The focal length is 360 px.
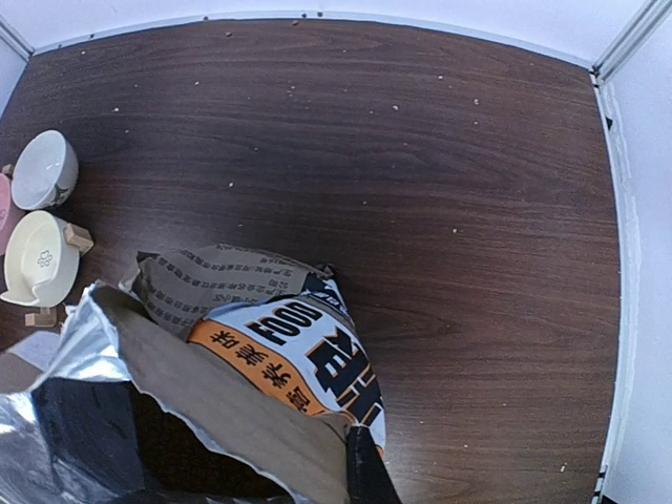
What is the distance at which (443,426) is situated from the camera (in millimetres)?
345

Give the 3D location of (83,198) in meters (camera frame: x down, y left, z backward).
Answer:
(-0.072, 0.366, -0.411)

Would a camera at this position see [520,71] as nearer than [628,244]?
No

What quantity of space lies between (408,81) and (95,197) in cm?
45.9

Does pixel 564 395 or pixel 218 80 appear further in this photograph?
pixel 218 80

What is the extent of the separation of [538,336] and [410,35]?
444 mm

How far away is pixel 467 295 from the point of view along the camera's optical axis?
374 mm

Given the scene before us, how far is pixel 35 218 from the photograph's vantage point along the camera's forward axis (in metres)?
0.358

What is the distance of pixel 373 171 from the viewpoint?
0.406 meters

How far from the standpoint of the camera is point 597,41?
1.337ft

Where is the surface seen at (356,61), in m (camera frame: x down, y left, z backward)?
(-0.258, -0.021, -0.442)

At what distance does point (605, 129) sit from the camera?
41.8 centimetres

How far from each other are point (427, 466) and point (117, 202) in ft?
1.647

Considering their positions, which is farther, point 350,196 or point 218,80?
point 218,80

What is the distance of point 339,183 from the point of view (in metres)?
0.404

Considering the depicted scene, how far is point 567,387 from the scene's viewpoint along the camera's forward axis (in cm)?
34.7

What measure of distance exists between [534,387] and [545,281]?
0.126m

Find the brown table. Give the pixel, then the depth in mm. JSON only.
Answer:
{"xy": [441, 159], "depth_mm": 409}

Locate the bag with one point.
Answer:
[306, 347]
